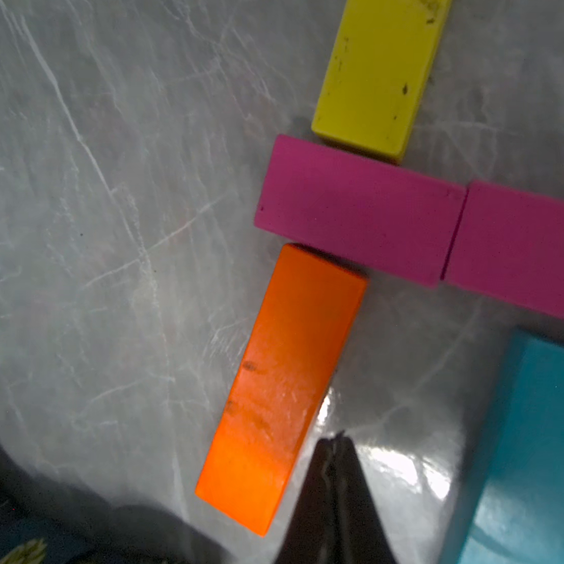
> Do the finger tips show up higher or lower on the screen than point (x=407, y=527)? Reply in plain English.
The finger tips are higher in the photo.
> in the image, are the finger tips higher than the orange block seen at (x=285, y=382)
No.
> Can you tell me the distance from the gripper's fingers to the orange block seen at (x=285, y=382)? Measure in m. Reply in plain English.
0.024 m away.
